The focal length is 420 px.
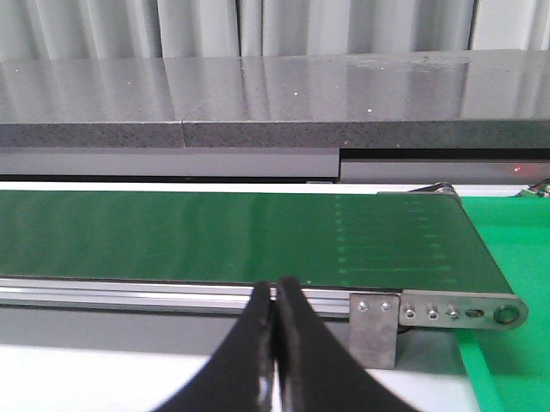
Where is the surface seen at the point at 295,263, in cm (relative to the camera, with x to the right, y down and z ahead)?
(1.3, 5.2, 32.4)

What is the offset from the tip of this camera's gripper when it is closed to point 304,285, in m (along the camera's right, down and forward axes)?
(0.018, 0.032, 0.185)

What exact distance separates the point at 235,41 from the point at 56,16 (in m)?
0.428

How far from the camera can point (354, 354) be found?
0.313 meters

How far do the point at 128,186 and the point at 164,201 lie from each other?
0.212 m

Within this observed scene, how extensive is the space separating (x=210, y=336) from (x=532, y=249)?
13.24 inches

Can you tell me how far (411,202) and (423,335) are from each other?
0.122 m

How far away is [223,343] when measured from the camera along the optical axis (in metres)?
0.083

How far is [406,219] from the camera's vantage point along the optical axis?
0.375 m

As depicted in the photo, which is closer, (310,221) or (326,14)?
(310,221)

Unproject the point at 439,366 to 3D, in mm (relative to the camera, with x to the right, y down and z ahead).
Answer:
(120, 126, 316)

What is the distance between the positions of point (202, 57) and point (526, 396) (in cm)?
97.5

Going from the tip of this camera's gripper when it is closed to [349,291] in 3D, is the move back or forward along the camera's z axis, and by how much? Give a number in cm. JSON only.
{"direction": "forward", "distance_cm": 17.7}

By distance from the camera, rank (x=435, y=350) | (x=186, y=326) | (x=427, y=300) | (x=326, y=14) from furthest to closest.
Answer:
(x=326, y=14), (x=186, y=326), (x=435, y=350), (x=427, y=300)

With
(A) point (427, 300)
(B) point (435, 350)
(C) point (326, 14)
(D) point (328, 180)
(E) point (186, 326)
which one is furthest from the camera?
(C) point (326, 14)

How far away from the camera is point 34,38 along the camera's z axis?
106.4cm

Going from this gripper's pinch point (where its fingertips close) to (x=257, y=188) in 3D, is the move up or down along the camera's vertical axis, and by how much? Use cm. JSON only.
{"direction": "up", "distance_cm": 4.4}

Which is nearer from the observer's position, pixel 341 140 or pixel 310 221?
pixel 310 221

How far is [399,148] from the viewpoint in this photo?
580mm

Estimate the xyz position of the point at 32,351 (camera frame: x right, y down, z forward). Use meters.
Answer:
(-0.203, 0.128, 0.351)

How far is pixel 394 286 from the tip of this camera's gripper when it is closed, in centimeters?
19.6

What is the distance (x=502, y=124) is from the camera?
0.539 meters

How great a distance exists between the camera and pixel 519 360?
31.2cm

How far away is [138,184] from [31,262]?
288 millimetres

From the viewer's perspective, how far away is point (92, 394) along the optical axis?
31.3 centimetres

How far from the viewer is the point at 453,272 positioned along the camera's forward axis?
304 millimetres

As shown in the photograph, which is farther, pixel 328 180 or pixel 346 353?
pixel 328 180
